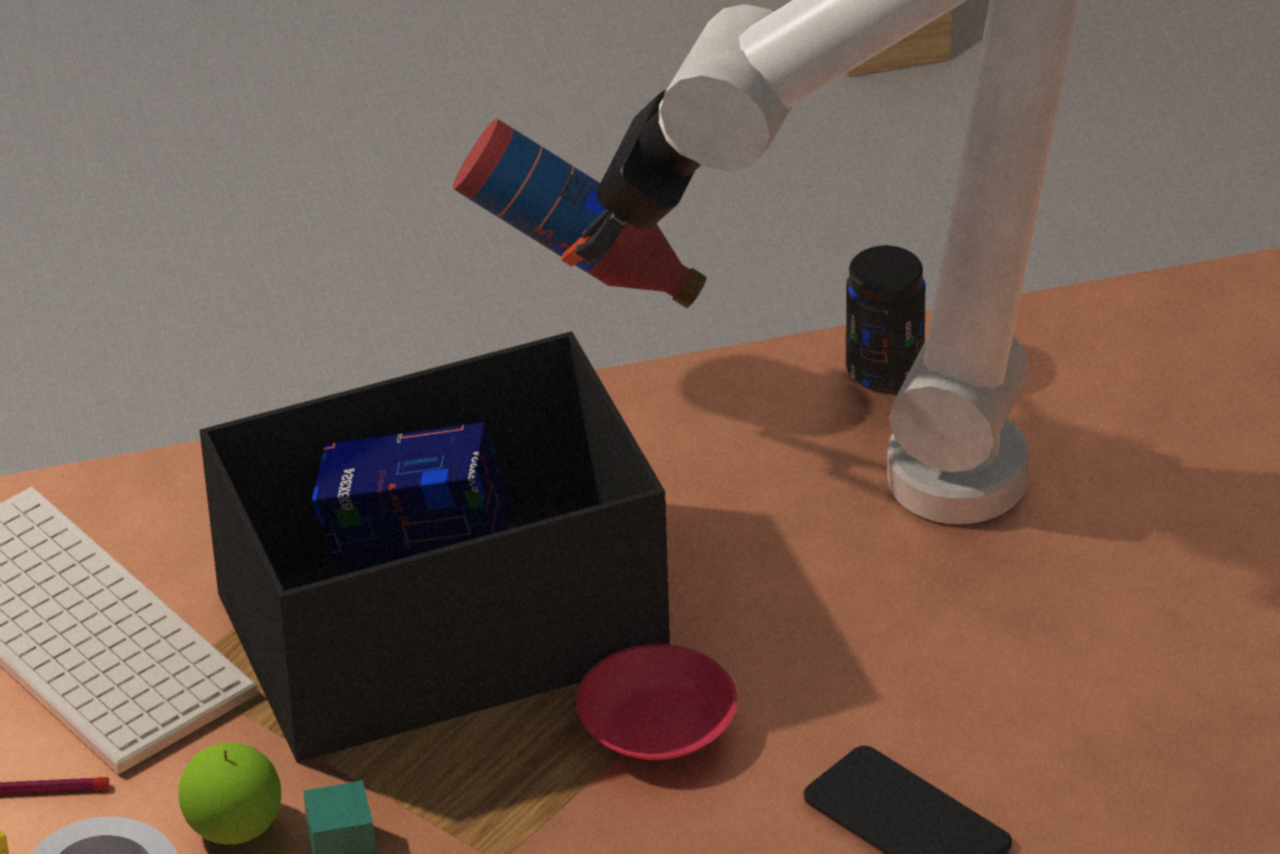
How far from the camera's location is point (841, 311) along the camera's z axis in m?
5.498

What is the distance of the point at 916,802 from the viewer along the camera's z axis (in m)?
3.599

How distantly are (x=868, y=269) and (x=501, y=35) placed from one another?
2057mm

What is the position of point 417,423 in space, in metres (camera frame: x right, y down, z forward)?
(-0.171, -0.003, 3.759)

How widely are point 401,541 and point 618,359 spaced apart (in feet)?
5.824

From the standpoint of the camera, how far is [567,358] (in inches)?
148.58

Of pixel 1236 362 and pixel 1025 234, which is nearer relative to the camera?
pixel 1025 234

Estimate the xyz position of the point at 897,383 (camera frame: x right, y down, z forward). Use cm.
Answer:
(20.8, -3.5, 395.3)

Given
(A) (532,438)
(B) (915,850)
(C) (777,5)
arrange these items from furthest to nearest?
1. (C) (777,5)
2. (A) (532,438)
3. (B) (915,850)

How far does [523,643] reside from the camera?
144.38 inches

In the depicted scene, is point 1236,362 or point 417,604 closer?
point 417,604

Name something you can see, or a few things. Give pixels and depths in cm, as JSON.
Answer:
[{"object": "jar", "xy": [884, 315], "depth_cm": 390.4}, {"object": "cube", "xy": [339, 819], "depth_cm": 355.2}]

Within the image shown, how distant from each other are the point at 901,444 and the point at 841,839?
372mm

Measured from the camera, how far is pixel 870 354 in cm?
393.4

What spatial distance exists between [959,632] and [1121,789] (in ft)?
0.671

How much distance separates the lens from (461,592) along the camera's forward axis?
11.846 ft

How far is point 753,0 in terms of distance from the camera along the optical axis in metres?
5.947

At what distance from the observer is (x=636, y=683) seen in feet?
12.149
